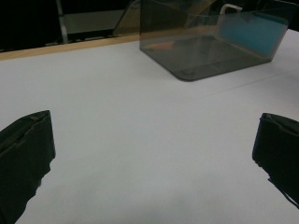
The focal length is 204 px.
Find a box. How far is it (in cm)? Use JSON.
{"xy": [198, 47], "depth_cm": 28.8}
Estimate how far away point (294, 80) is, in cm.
33.5
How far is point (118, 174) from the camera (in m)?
0.19
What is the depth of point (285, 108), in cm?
27.3
